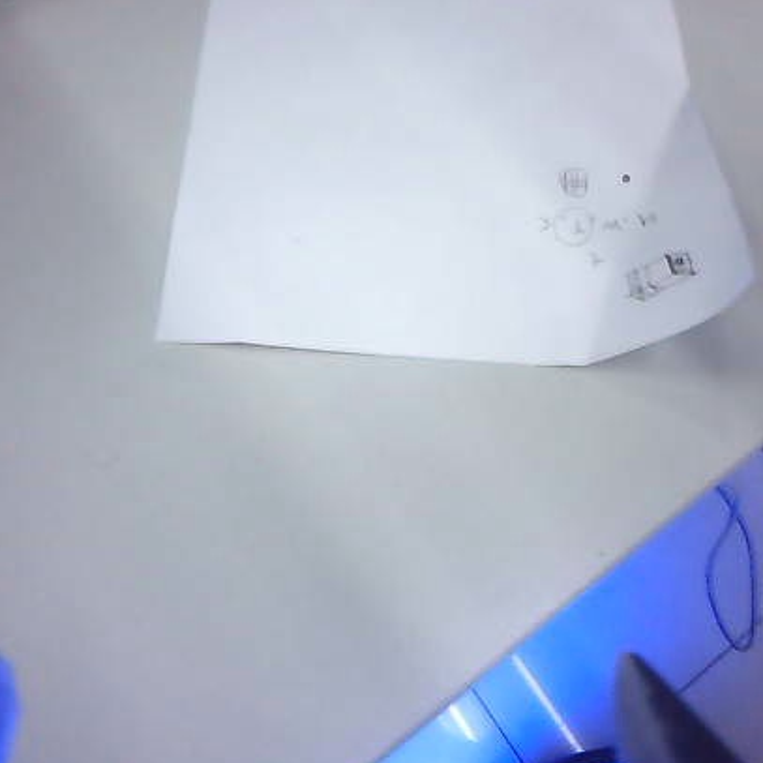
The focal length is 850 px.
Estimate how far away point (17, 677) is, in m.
0.224
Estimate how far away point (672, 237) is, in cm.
32.3
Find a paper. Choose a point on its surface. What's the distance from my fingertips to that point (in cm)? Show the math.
Where the fingertips would meet: at (307, 665), depth ~ 9.5 cm
Paper: at (452, 158), depth ~ 33.0 cm
Ahead = object depth - fingertip depth = 33.0 - 9.5 = 23.5 cm
Right of the fingertips ~ 3.3 cm
Down from the fingertips ~ -10.2 cm
Distance = sqrt(ahead**2 + right**2 + down**2) = sqrt(23.5**2 + 3.3**2 + (-10.2)**2) = 25.8 cm
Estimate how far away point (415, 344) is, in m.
0.287
